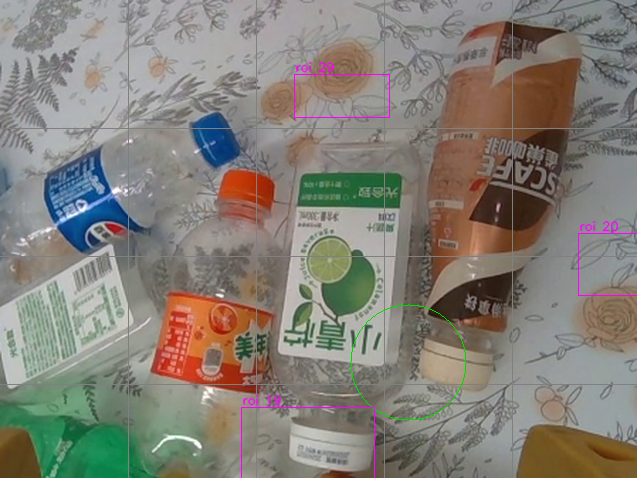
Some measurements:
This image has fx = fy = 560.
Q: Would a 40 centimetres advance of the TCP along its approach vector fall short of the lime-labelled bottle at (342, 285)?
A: nope
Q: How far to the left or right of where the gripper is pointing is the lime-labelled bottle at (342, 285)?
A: right by 3.1 centimetres
